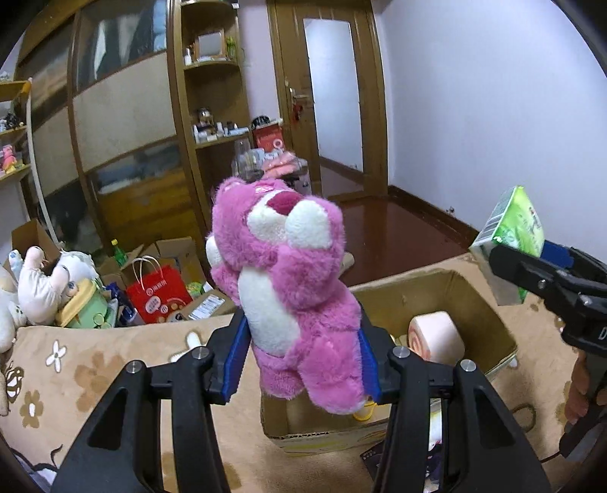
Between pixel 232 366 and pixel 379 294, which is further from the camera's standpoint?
pixel 379 294

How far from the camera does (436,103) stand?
1171mm

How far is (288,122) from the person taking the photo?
5.093 ft

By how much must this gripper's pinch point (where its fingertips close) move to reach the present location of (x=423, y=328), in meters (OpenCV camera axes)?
(0.149, 0.063, 0.114)

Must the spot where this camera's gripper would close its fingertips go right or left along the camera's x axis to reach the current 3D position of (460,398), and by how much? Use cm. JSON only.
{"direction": "right", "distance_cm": 4.9}

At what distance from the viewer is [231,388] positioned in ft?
0.21

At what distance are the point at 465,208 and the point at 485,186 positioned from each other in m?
0.24

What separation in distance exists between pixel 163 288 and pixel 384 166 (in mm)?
1924

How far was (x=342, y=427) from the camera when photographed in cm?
20.1

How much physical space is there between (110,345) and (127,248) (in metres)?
1.12

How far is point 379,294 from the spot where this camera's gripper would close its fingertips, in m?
0.15

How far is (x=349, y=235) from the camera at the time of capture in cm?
151.0

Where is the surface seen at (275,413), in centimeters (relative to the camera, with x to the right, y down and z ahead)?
(-2.3, 15.1, 17.4)

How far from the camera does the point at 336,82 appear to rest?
59.65 inches

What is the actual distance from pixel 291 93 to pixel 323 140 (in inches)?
18.44

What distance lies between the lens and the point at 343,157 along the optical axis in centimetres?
184.6

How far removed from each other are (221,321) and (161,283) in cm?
56.1

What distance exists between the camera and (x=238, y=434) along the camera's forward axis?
0.661 ft

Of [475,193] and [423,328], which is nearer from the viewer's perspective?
[423,328]

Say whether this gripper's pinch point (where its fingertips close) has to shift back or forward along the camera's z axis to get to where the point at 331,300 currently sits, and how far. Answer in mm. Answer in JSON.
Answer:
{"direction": "back", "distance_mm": 45}

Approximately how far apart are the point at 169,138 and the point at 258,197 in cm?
116.3

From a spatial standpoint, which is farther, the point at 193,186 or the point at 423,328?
the point at 193,186

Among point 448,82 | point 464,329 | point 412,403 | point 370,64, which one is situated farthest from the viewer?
point 370,64

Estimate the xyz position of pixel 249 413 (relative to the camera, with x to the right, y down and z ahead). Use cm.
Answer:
(-6.2, 20.1, 22.7)

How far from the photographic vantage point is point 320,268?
0.08 m

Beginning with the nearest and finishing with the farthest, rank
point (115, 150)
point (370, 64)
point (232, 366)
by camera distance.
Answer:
point (232, 366), point (115, 150), point (370, 64)

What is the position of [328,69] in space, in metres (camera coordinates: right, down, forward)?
(0.217, -1.404, 1.453)
